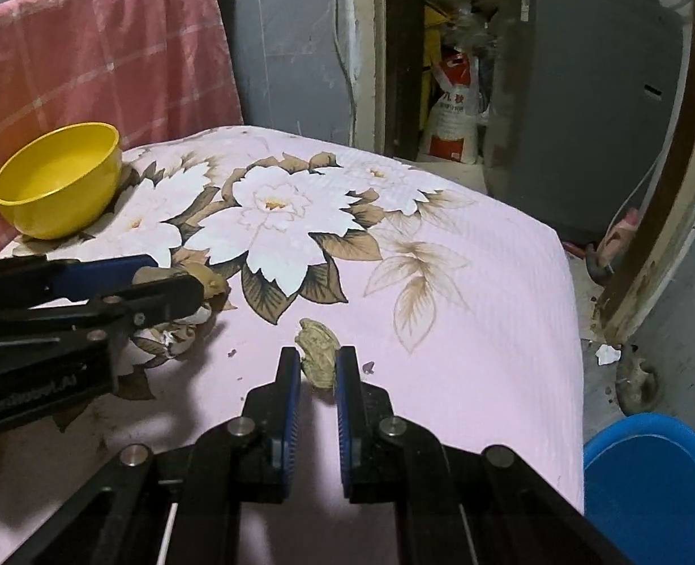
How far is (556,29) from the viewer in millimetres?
570

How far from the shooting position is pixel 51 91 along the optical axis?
0.22m

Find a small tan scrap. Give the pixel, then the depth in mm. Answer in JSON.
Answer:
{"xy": [319, 352], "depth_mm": 125}

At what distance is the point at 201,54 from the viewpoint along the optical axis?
0.41 meters

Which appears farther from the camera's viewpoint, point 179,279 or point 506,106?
point 506,106

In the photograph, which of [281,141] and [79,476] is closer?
[79,476]

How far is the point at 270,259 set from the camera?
19.0 cm

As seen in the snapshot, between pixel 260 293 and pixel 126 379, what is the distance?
0.283ft

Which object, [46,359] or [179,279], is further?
[179,279]

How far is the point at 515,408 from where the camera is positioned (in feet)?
0.41

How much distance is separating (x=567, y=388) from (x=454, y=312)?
70 mm

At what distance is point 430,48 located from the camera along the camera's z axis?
1.15 m

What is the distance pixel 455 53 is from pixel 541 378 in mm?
1476

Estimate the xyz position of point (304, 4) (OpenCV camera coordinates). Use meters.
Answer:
(-0.059, -0.467, 0.444)

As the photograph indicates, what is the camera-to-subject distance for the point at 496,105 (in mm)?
1083

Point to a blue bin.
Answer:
(656, 513)

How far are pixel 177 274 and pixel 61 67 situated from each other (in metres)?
0.32

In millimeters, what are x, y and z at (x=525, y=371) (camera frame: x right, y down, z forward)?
(80, 40, 138)

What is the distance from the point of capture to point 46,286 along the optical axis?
0.12 m
